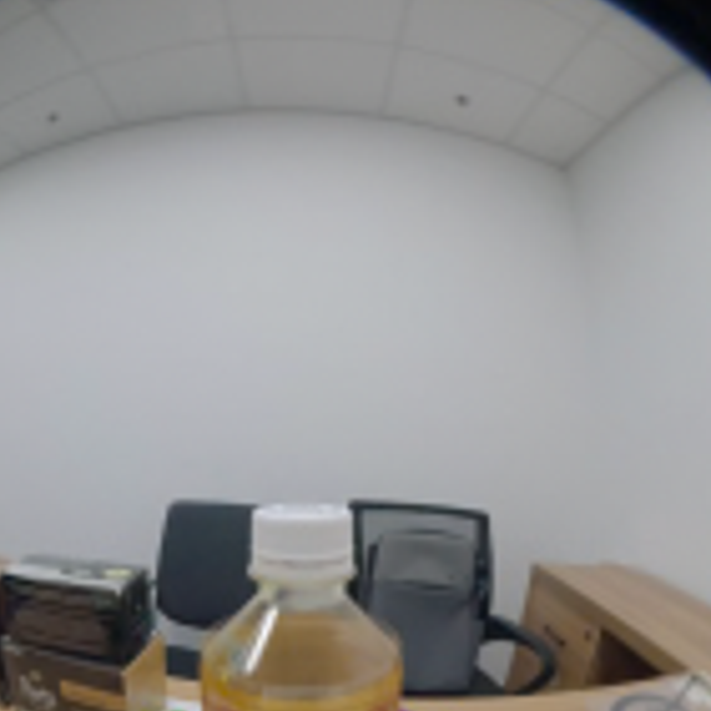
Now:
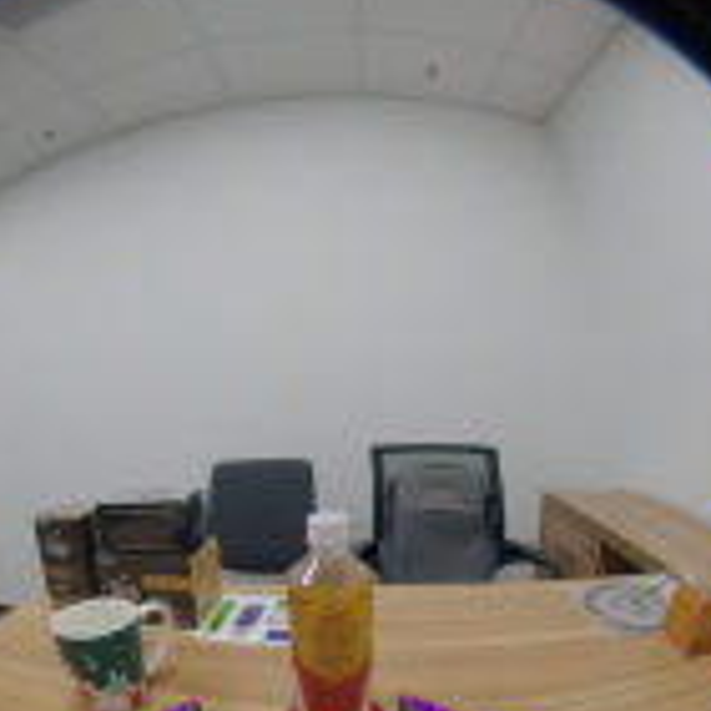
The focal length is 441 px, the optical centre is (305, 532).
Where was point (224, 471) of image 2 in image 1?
[181, 513]
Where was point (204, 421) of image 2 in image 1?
[165, 452]
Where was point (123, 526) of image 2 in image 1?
[36, 611]
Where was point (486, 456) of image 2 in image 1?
[477, 522]
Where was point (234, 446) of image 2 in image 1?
[196, 484]
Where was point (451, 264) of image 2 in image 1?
[455, 308]
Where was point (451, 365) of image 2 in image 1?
[443, 418]
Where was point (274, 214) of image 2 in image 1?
[272, 231]
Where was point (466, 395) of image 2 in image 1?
[456, 452]
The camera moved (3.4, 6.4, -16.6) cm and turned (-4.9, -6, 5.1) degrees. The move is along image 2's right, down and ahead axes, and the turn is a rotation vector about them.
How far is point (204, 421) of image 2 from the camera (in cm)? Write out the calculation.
Same point in image 1: (165, 452)
Lens distortion: small
Corrected for the turn = (165, 452) rotated by (4.9, 6, -5.1) degrees = (204, 426)
Disparity in y = 426 - 421 = 5 px, too small to triangulate
Depth: about 163.2 cm
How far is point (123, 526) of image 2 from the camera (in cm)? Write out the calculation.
Same point in image 1: (36, 611)
Lens distortion: too large to triangulate
Depth: about 51.8 cm
